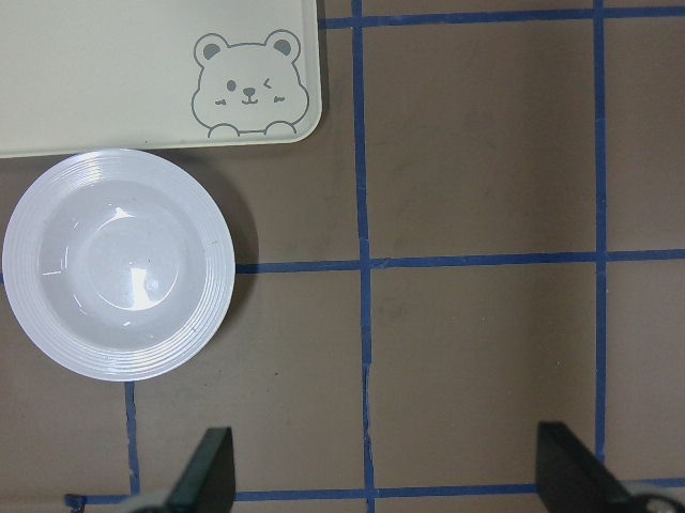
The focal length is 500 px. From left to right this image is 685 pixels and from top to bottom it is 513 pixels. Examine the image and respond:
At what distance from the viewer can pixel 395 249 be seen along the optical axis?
19.75 inches

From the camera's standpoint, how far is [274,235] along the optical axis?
50.2 centimetres

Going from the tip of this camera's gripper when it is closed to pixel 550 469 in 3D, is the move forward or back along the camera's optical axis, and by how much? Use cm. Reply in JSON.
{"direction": "back", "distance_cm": 2.2}

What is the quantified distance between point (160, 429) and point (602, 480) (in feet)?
1.609

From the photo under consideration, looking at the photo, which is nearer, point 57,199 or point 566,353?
point 57,199

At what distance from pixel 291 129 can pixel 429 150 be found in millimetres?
139

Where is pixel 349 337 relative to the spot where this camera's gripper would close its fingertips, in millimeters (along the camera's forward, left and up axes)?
(347, 7, -25)

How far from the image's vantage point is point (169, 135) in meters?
0.495

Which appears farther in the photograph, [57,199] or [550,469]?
[57,199]

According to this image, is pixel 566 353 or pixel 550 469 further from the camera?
pixel 566 353

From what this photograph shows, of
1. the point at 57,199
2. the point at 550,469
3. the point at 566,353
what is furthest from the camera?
the point at 566,353

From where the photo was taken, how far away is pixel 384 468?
1.690 feet

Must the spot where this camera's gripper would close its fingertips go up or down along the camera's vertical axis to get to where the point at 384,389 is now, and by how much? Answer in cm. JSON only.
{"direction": "down", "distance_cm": 7.9}

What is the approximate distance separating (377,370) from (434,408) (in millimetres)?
71

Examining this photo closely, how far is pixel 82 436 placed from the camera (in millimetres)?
517

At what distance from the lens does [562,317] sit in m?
0.504

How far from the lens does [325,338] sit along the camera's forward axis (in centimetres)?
50.8

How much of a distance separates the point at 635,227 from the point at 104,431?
0.581 metres

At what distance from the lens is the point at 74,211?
48.3 centimetres

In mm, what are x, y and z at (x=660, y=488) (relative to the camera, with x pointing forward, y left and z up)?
(510, -327, -241)

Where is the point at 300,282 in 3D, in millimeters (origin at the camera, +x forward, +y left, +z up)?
(505, 45, -27)

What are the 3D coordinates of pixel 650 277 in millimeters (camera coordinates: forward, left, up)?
(500, -308, -21)

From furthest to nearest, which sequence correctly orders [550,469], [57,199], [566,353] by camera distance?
[566,353] > [57,199] > [550,469]

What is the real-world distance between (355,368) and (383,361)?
0.096 feet

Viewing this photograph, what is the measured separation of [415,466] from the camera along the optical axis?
1.688 feet

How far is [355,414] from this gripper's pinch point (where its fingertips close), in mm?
367

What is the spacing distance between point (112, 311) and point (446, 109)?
39.0 cm
